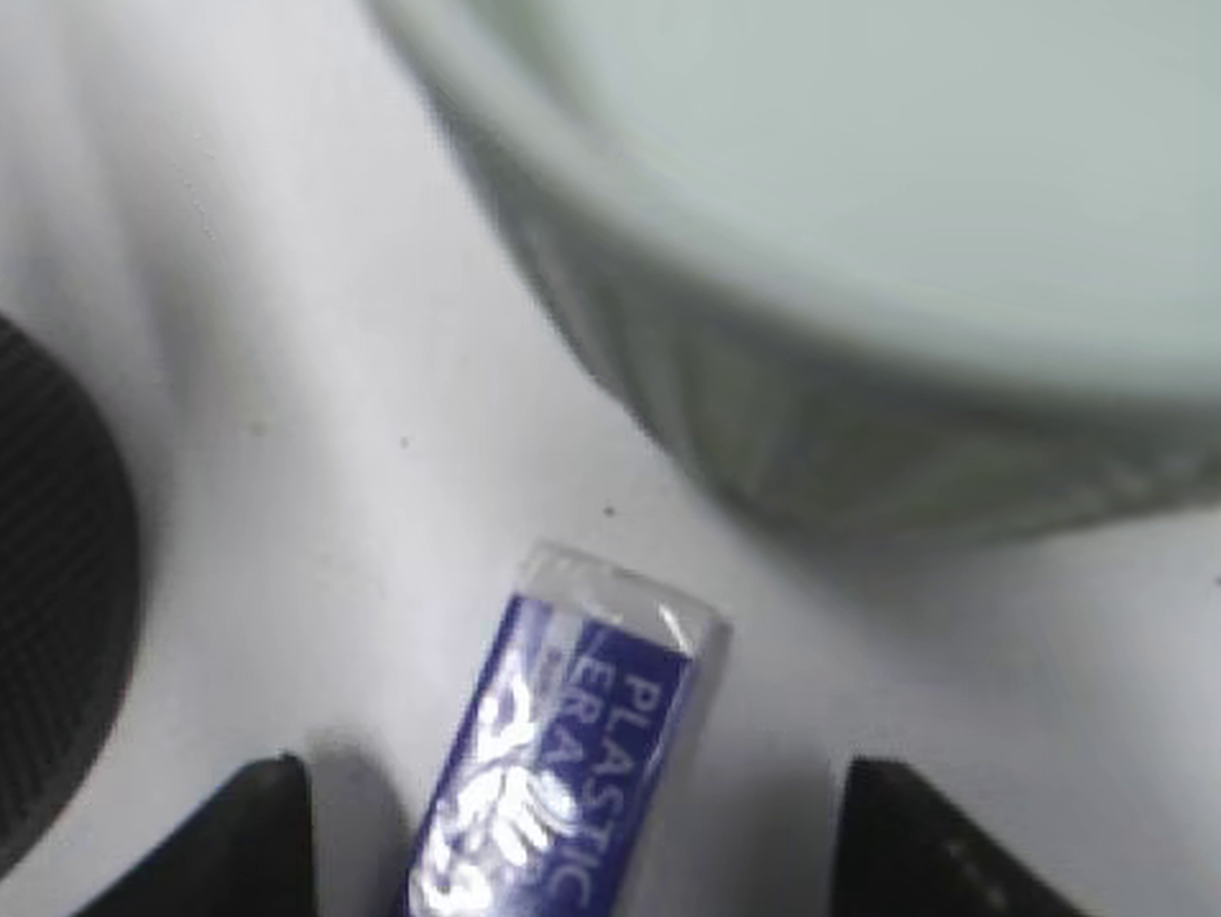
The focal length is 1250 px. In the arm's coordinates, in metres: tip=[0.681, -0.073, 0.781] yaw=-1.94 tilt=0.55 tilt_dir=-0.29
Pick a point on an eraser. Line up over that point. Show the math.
Eraser: at (542, 862)
Where the gripper would land: (566, 840)
Gap right in the picture ≈ -0.002 m
Gap up in the picture ≈ -0.002 m
Picture right, in the arm's axes = (cos(yaw), sin(yaw)) = (cos(-1.94), sin(-1.94)) = (-0.361, -0.933)
Picture up, in the arm's axes = (-sin(yaw), cos(yaw)) = (0.933, -0.361)
Move = gap right × picture right + gap up × picture up = -0.002 × (-0.361, -0.933) + (-0.002) × (0.933, -0.361) = (-0.001, 0.003) m
Goal = tip + move = (0.681, -0.073) + (-0.001, 0.003) = (0.680, -0.070) m
Length of the move = √((-0.001)² + 0.003²) = 0.003 m
Lined up to begin with (within 0.02 m)? 0.003 < 0.02, so yes
